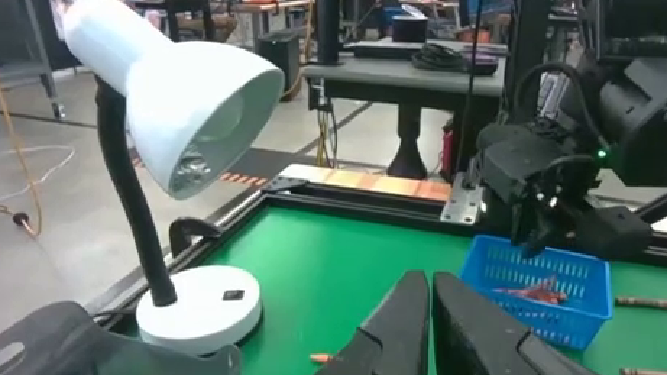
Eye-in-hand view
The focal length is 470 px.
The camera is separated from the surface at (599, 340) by 45.4 centimetres.
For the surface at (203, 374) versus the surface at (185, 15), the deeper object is the surface at (185, 15).
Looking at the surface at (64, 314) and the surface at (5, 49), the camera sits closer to the surface at (64, 314).
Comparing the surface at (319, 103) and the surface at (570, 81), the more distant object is the surface at (319, 103).
